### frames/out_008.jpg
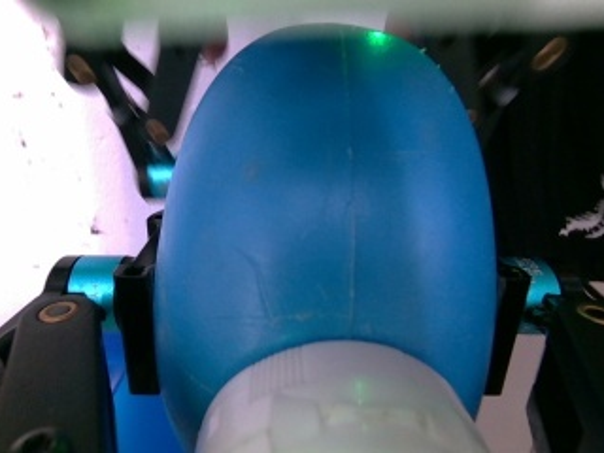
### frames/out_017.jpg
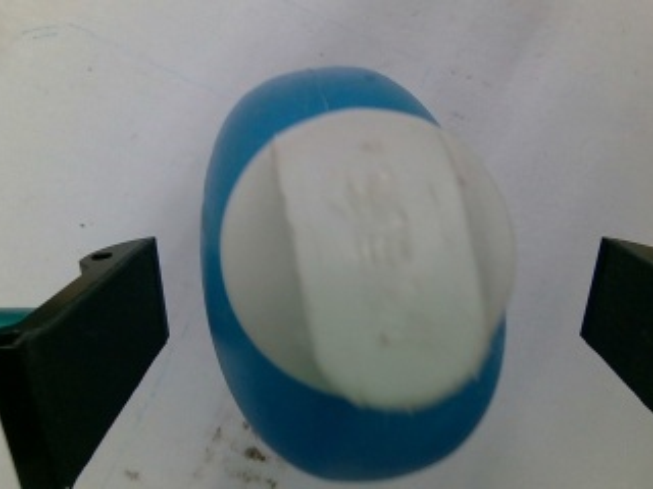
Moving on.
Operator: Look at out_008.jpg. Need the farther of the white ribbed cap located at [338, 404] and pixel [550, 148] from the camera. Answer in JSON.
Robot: {"estimate": "pixel [550, 148]"}
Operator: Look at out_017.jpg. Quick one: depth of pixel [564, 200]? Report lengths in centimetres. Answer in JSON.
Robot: {"estimate_cm": 24.3}
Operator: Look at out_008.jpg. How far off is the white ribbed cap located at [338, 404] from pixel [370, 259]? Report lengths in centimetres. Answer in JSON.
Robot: {"estimate_cm": 2.3}
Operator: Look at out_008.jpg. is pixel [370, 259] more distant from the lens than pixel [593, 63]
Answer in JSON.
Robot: {"estimate": false}
